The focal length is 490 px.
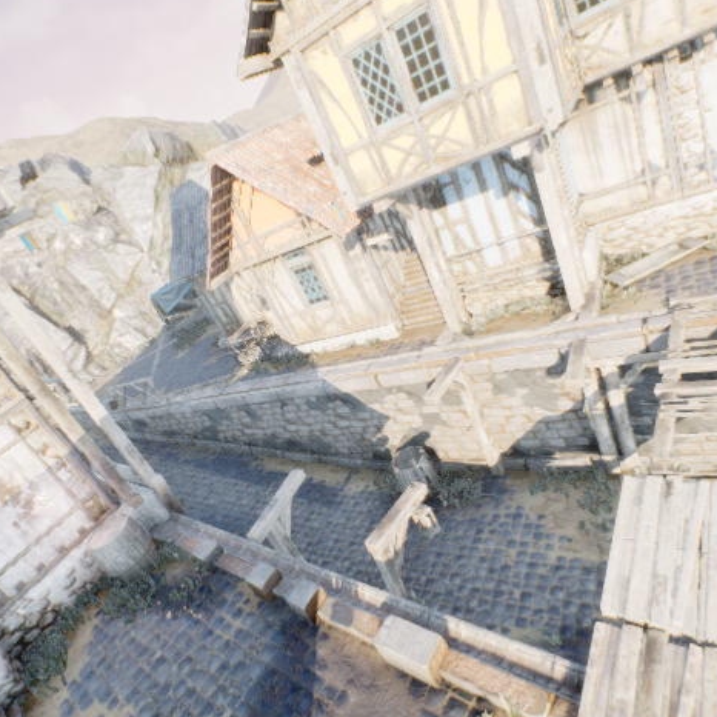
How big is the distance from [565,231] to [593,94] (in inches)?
126

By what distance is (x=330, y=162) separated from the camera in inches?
396

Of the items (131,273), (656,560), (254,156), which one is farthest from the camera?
(131,273)

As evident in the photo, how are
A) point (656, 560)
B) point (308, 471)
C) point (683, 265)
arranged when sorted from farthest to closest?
1. point (308, 471)
2. point (683, 265)
3. point (656, 560)

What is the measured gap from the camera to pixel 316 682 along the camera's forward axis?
19.5 ft

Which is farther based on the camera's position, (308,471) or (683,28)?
(308,471)

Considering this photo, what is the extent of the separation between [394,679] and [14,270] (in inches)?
1836

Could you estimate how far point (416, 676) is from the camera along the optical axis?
5.54 metres

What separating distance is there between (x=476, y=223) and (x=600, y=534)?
712 cm

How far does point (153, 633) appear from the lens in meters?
7.79

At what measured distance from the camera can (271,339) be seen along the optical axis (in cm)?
1835

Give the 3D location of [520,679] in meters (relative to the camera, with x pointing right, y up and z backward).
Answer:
(1.63, -3.28, -5.01)

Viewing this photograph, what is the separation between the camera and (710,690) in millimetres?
4333

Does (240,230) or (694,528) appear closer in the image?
(694,528)

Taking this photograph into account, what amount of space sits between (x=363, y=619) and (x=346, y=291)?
9.36m

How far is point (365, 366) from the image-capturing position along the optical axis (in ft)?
42.5

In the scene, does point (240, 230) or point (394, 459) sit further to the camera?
point (240, 230)

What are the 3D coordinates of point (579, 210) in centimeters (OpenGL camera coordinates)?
(497, 335, -1201)

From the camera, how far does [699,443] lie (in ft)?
33.8

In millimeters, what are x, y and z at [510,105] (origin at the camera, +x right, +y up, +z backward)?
(2368, 4017, -8382)

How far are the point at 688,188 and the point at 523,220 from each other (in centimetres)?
338

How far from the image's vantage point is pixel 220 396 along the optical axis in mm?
15839

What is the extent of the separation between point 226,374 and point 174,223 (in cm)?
700
